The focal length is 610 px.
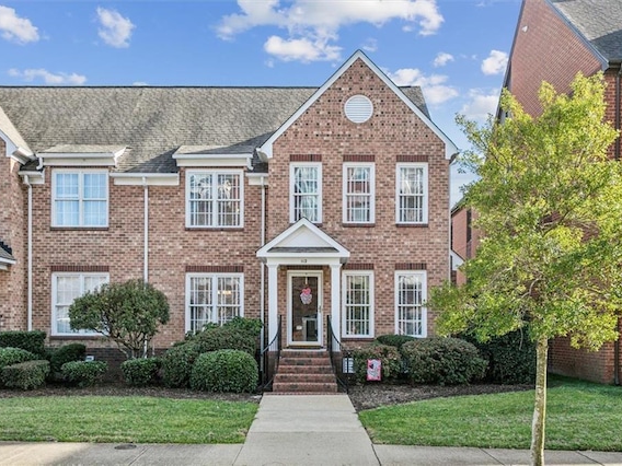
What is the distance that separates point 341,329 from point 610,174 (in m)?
11.4

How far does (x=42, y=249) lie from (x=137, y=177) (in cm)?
367

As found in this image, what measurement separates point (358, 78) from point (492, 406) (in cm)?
1026

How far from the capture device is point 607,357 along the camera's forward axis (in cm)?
1474

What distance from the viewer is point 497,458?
8.71 meters

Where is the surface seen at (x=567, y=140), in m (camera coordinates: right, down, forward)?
(3.40, -1.23, 8.10)

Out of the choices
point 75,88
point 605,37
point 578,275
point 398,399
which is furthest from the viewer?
point 75,88

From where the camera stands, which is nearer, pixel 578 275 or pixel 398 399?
pixel 578 275

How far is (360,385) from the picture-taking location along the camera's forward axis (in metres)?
15.6

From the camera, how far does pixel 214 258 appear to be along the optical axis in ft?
61.5

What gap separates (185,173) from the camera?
61.3 ft

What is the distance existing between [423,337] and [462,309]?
33.1ft

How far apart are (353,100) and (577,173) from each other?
10877 millimetres

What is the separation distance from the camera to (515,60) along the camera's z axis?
23089 millimetres

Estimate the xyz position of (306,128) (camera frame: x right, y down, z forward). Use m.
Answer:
(-0.15, -3.13, 18.23)

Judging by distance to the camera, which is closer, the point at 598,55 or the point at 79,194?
the point at 598,55

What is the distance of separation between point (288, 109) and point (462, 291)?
14.4 m

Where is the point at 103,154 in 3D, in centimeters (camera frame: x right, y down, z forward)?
(-619, -234, 1815)

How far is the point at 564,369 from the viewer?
56.5 ft

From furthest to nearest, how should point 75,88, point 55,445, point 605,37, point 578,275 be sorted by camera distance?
1. point 75,88
2. point 605,37
3. point 55,445
4. point 578,275

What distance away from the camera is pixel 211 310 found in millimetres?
18656

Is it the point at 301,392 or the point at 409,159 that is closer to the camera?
the point at 301,392

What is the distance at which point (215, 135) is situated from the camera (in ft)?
66.0
